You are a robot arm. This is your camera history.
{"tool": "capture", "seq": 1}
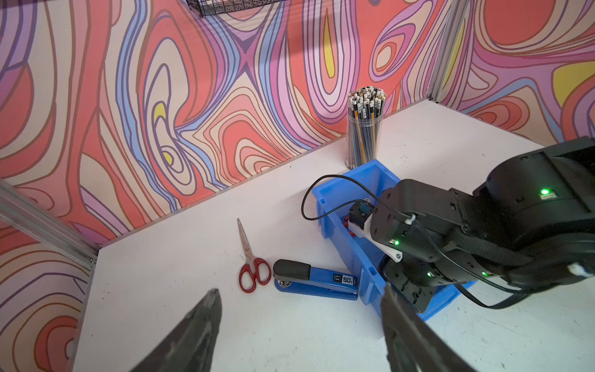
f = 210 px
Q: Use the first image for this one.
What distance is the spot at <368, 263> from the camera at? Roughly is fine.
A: Approximately 289 mm.
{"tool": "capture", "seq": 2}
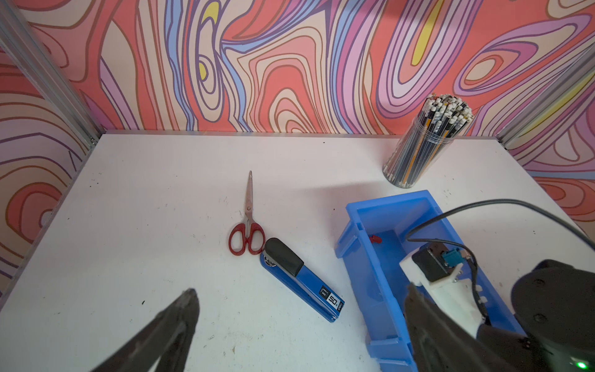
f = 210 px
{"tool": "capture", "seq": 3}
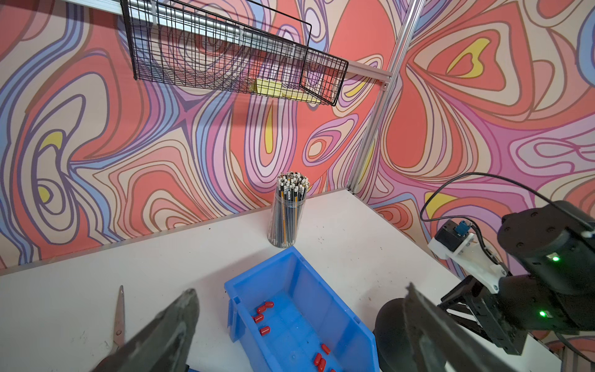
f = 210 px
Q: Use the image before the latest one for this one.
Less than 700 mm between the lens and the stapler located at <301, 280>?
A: Yes
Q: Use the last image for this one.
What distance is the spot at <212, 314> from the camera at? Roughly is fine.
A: 407 mm from the camera.
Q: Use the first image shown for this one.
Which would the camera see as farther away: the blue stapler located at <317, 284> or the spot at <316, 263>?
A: The spot at <316, 263> sits farther back.
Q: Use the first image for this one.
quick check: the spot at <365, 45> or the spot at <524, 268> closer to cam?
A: Going with the spot at <524, 268>.
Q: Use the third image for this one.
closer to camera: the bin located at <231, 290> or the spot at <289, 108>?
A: The bin located at <231, 290>.
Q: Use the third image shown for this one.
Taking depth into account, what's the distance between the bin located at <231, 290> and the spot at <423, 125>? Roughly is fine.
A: It's about 743 mm.
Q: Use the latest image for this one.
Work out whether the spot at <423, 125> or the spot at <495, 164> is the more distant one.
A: The spot at <423, 125> is farther.
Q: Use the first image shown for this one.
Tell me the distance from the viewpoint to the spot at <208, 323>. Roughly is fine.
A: About 84 mm.
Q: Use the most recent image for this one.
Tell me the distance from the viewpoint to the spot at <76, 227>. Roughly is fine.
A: That's 449 mm.
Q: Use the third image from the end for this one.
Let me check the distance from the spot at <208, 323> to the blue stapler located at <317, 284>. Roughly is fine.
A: Roughly 289 mm.
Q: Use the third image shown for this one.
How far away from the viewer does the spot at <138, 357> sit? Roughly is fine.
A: Estimated at 65 mm.
